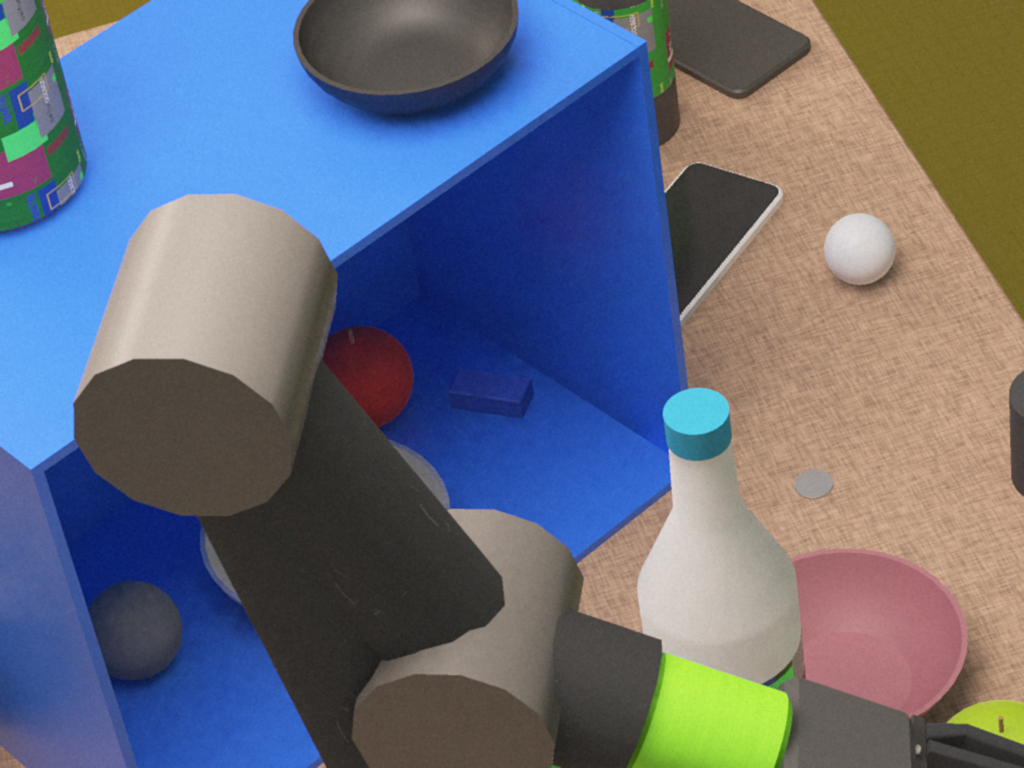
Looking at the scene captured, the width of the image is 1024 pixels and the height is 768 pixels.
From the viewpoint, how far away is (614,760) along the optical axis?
1265mm

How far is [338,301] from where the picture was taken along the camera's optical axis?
76.44 inches

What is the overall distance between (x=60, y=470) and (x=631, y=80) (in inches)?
16.32

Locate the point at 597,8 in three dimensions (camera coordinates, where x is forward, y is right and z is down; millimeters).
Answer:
(1999, 53, -232)

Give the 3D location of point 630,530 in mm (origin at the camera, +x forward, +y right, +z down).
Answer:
(1834, 67, 83)

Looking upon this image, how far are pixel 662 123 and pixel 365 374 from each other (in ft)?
1.018

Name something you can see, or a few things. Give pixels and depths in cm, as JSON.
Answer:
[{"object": "ball", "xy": [135, 629], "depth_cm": 175.4}, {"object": "bowl", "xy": [403, 49], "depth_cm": 166.4}]

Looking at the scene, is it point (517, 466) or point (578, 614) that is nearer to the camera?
point (578, 614)

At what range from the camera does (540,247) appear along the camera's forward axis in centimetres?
184.4

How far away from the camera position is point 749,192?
6.629 feet

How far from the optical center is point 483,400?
1901mm

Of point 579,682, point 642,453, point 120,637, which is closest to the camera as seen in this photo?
point 579,682

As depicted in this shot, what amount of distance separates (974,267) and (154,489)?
89.9 cm

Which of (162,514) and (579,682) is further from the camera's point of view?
(162,514)

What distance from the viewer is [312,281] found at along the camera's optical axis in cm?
117.3

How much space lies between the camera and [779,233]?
2.002 m

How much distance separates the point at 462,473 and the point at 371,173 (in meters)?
0.318

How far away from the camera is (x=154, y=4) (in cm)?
172.7
